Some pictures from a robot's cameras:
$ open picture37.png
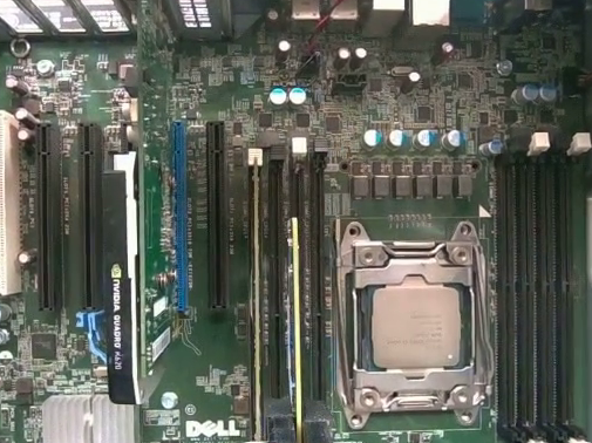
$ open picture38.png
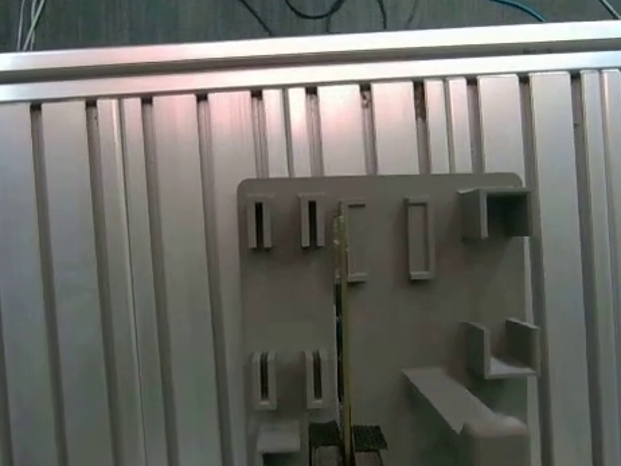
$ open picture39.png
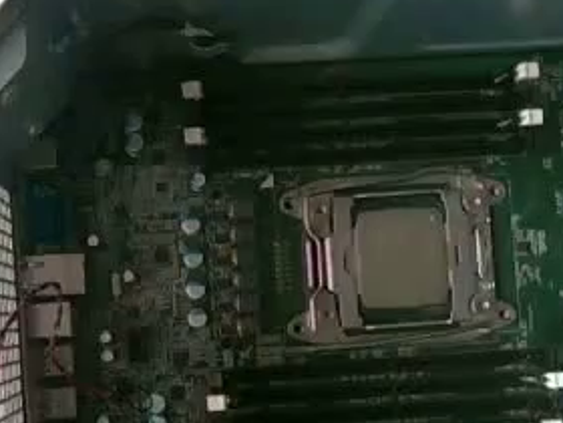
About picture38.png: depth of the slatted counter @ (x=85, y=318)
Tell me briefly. Roughly 38.0 cm.
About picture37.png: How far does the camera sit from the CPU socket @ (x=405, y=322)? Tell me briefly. Approximately 22.8 cm.
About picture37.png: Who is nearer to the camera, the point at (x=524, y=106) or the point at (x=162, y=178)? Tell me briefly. The point at (x=162, y=178), by the look of it.
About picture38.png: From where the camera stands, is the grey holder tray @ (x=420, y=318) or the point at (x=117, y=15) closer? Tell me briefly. Should be the grey holder tray @ (x=420, y=318).
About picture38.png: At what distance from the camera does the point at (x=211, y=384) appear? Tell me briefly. 38.3 cm.
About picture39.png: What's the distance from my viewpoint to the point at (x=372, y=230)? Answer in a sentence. The camera is 36.0 cm from the point at (x=372, y=230).
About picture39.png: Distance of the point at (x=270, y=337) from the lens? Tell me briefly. 35.4 cm.
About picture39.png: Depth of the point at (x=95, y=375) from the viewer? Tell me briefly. Estimated at 33.9 cm.
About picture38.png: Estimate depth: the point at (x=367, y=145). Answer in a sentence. It's about 39.4 cm away.
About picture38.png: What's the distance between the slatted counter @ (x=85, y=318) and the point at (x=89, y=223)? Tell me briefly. ~6.9 cm
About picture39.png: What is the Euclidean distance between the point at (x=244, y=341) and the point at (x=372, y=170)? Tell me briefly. Straight line: 9.7 cm.
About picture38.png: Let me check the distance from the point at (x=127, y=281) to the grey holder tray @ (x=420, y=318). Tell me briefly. Straight line: 21.3 cm.
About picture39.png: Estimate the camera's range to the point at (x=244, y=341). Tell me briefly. Around 35.2 cm.
